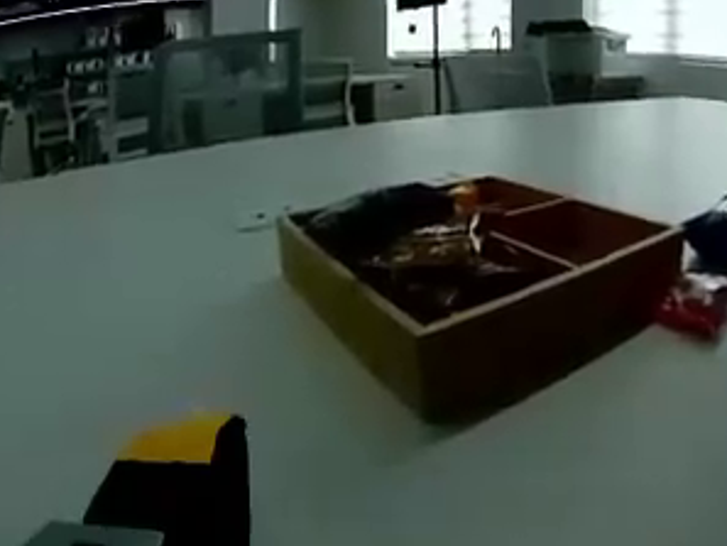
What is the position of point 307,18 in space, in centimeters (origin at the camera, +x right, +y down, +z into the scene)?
(-85.4, -307.5, 585.3)

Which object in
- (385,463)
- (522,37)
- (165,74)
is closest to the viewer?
(385,463)

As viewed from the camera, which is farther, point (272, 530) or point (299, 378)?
point (299, 378)

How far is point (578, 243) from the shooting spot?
363 mm

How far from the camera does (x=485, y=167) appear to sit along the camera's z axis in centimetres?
67.4

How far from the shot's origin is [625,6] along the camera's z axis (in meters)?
2.284

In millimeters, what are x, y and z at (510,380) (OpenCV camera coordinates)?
(69, 54, 241)

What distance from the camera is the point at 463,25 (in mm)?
3535

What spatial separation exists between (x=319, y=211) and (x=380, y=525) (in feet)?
0.823

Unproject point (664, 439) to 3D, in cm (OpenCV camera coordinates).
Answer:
(12.1, 7.7, 18.5)

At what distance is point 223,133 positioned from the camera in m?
1.300

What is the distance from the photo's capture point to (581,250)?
0.361 meters

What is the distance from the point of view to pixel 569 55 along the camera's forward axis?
2173mm

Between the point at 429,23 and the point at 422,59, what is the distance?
32.9 cm

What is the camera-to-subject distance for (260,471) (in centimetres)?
20.6

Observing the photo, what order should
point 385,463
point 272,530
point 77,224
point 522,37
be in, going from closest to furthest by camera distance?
1. point 272,530
2. point 385,463
3. point 77,224
4. point 522,37

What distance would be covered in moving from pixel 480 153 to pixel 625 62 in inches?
80.33

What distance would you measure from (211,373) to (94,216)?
0.423 m

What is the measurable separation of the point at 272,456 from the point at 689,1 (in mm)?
2759

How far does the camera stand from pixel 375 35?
180.12 inches

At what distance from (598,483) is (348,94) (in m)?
3.296

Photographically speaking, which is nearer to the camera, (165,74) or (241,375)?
(241,375)
